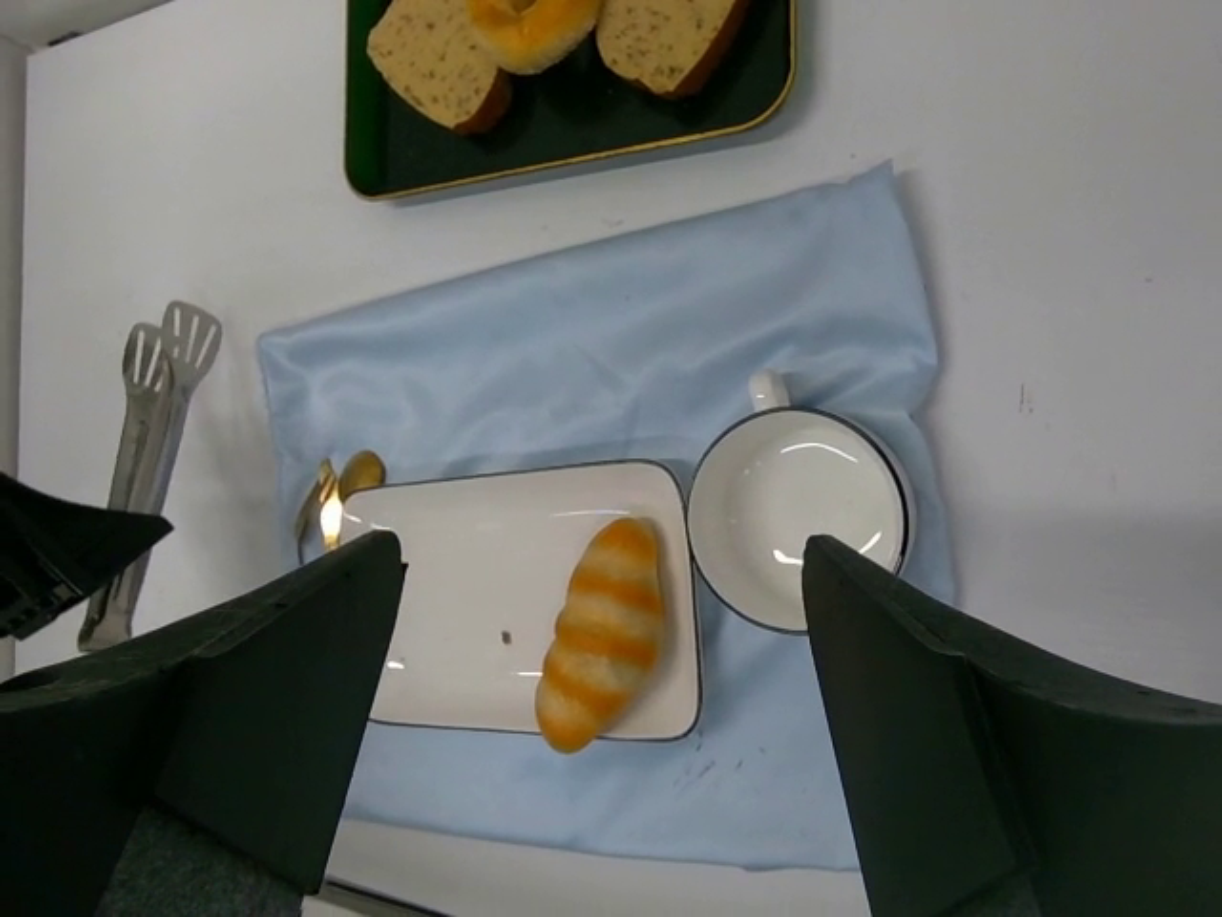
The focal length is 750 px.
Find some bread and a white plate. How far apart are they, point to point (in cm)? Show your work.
Bread: pixel (600, 660), depth ≈ 39.2 cm
White plate: pixel (493, 543), depth ≈ 46.6 cm
Difference in the image plane ≈ 8.7 cm
Depth difference = 46.6 − 39.2 = 7.4 cm
Distance = √(difference in the image plane² + depth difference²) = √(8.7² + 7.4²) = 11.4 cm
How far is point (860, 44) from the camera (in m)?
0.39
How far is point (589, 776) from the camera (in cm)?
44.5
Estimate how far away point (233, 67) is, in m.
0.60
